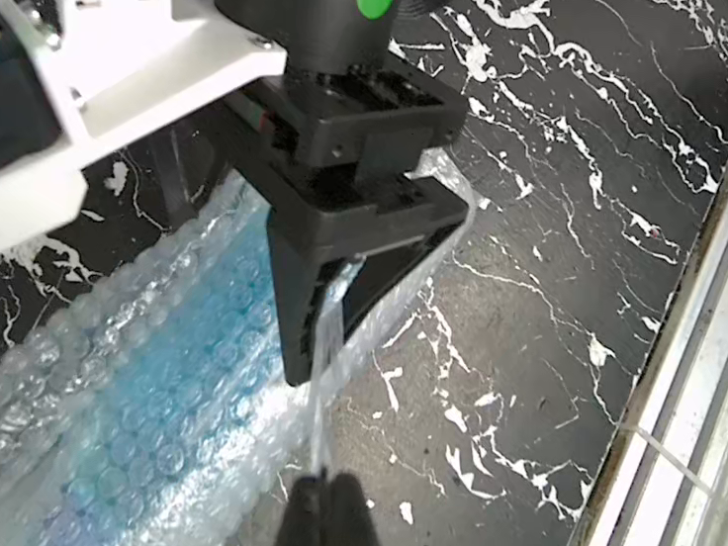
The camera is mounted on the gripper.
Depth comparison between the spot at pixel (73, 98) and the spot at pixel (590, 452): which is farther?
spot at pixel (590, 452)
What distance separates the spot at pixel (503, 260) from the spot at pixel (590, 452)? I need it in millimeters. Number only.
106
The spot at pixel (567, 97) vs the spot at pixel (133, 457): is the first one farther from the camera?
yes
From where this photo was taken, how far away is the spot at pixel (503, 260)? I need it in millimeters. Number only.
379
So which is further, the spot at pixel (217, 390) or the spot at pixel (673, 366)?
spot at pixel (673, 366)
